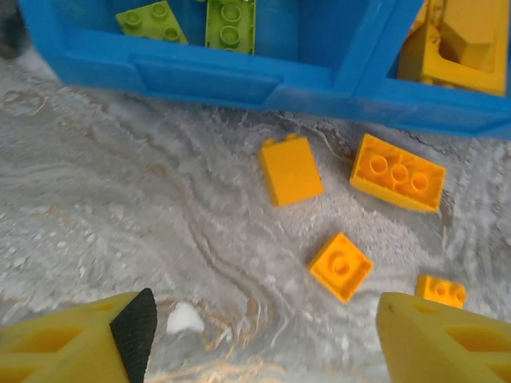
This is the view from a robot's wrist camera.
The smooth sloped brick located at (291, 169) is approximately three centimetres in width.
Looking through the camera, the smooth sloped brick located at (291, 169) is about twenty centimetres away.
The segment joining the smooth sloped brick located at (291, 169) and the long studded brick located at (397, 172) has a length of seven centimetres.
From the viewpoint of this photo, the long studded brick located at (397, 172) is twenty-one centimetres away.
